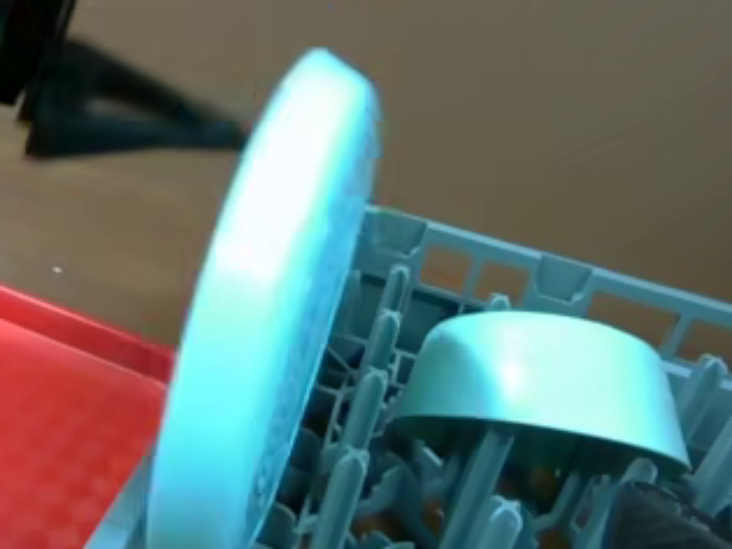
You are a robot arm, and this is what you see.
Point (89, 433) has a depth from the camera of 37 cm.
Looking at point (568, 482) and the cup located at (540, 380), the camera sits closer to the cup located at (540, 380).
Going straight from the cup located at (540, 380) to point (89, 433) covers 22 cm.
